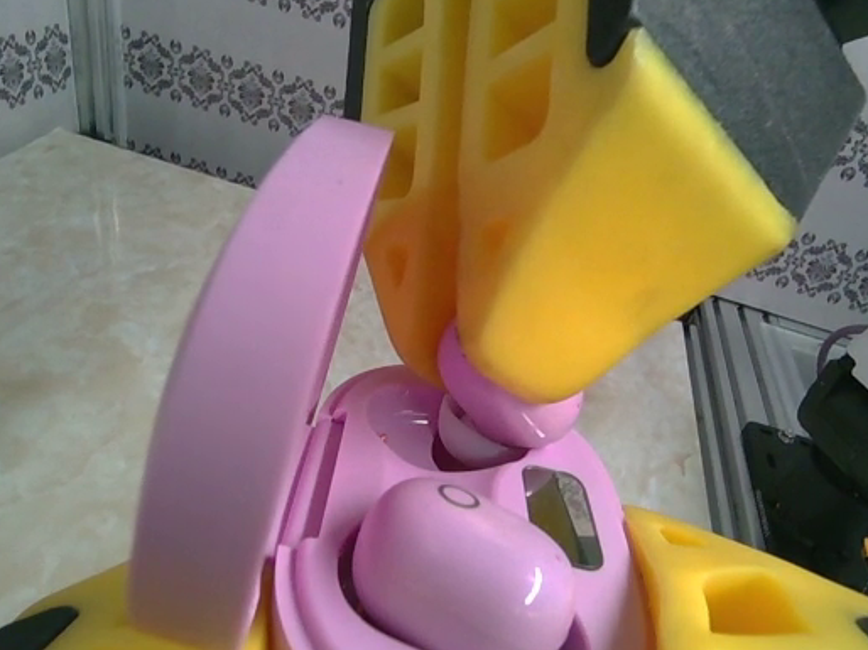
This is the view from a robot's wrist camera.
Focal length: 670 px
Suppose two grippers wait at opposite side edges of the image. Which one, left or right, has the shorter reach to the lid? left
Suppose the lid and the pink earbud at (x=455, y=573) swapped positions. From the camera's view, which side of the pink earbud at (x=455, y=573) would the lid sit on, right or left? right
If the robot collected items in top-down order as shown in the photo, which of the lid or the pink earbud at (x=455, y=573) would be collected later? the pink earbud
